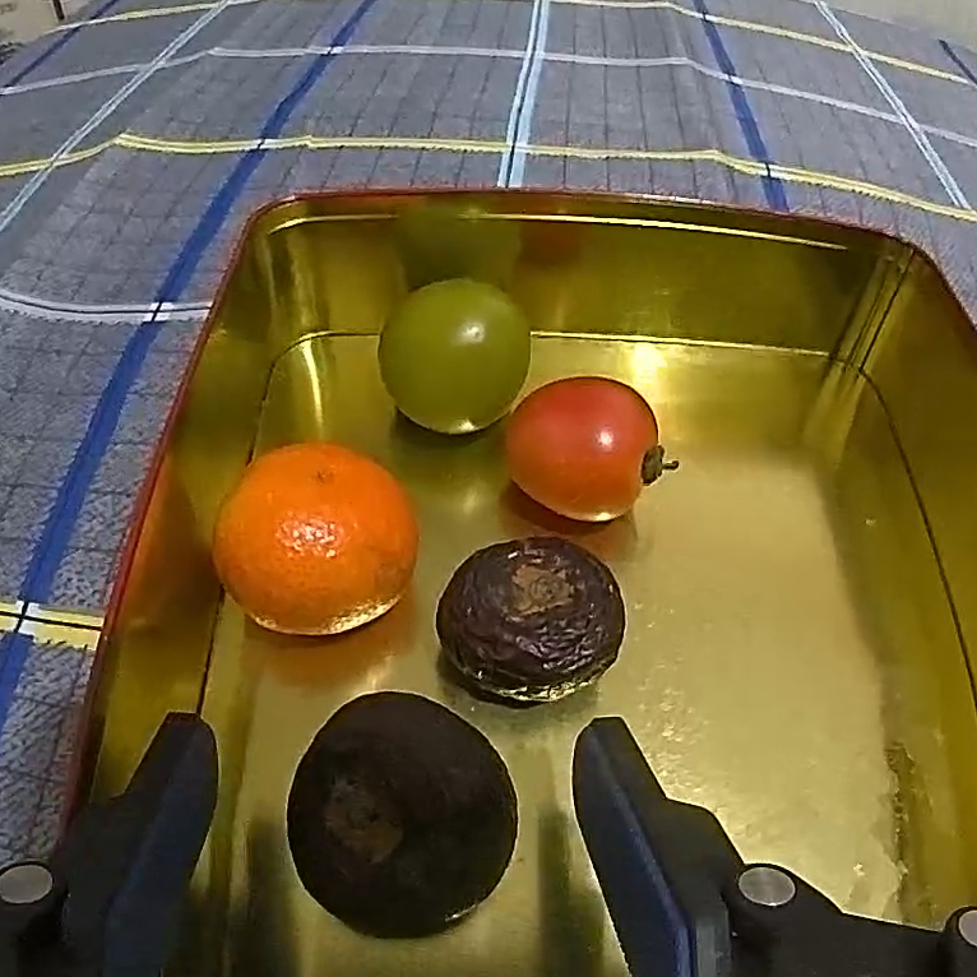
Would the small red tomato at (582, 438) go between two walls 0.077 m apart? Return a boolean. True
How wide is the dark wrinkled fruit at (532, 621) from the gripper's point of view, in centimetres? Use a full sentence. The span of the dark wrinkled fruit at (532, 621) from edge to edge is 3.5 cm.
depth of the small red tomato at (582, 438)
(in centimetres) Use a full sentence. The camera is separated from the small red tomato at (582, 438) by 16.1 cm.
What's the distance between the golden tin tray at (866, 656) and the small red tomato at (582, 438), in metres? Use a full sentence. Taking depth into account, the golden tin tray at (866, 656) and the small red tomato at (582, 438) are 0.083 m apart.
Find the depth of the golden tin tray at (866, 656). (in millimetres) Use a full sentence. The estimated depth of the golden tin tray at (866, 656) from the camera is 153 mm.
